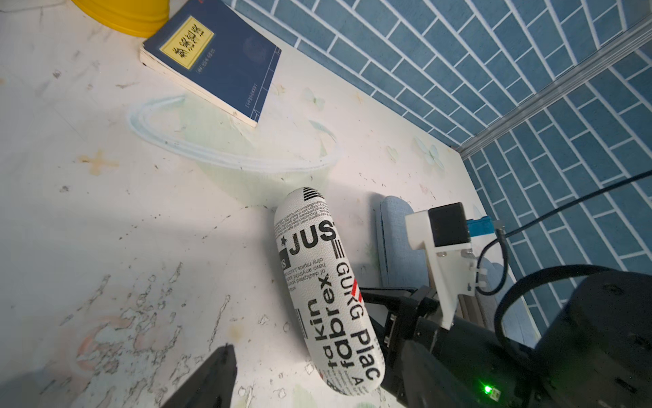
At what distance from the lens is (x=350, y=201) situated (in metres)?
0.342

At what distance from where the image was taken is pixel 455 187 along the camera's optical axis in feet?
2.013

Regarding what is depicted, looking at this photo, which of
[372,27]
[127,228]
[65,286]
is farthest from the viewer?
[372,27]

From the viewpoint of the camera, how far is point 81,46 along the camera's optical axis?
0.214m

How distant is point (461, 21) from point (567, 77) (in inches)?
14.67

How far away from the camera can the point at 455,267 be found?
18.7 centimetres

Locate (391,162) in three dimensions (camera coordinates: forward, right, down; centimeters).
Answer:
(46.6, 14.9, -10.7)

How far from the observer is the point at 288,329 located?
0.216 metres

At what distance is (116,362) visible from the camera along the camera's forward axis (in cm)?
14.7

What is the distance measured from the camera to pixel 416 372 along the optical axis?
84mm

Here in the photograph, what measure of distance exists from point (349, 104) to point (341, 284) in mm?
391

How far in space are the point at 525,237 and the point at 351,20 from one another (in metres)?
0.683

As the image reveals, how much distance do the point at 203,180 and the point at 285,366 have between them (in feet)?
0.594

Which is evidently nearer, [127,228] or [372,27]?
[127,228]

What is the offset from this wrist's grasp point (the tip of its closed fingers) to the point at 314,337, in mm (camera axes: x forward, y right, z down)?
(83, -3, 37)

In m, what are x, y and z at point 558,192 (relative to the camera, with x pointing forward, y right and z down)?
(0.592, 0.625, -0.064)

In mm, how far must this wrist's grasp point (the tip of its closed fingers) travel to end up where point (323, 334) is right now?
85

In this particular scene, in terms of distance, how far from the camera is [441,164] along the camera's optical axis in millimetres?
621

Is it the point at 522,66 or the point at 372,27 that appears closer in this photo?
the point at 372,27

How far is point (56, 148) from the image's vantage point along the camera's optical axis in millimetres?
174

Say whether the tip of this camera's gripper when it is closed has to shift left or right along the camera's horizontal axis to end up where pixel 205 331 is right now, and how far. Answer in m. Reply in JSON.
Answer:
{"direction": "left", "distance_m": 0.089}

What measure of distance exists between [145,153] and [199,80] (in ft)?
0.345

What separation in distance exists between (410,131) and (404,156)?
0.403 feet

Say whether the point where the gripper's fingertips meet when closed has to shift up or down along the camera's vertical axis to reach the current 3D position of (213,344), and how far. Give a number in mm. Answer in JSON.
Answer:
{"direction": "down", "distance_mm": 42}

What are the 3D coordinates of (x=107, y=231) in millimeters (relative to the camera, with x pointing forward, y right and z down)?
(171, -158, 8)

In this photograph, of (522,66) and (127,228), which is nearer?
(127,228)

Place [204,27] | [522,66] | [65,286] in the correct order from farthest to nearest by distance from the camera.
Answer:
1. [522,66]
2. [204,27]
3. [65,286]
